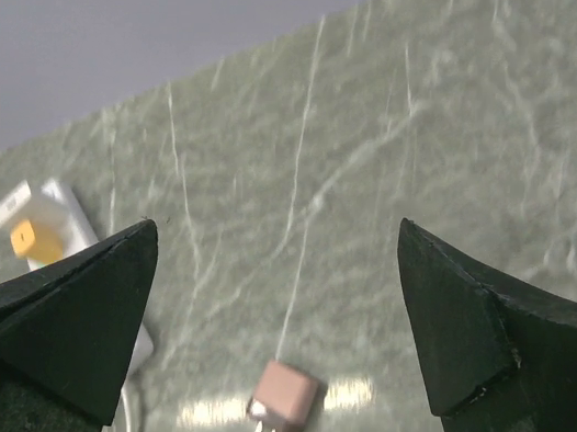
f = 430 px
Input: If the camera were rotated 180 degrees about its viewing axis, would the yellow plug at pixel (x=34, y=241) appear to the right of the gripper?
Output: yes
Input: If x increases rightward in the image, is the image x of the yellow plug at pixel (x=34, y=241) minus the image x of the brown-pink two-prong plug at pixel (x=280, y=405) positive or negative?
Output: negative
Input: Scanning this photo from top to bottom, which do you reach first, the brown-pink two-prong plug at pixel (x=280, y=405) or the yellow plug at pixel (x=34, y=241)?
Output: the yellow plug
